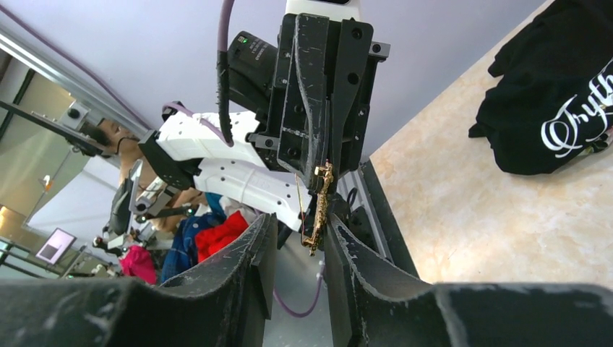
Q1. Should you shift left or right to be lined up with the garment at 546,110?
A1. Right.

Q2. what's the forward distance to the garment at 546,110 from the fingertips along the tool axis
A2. 23.1 cm.

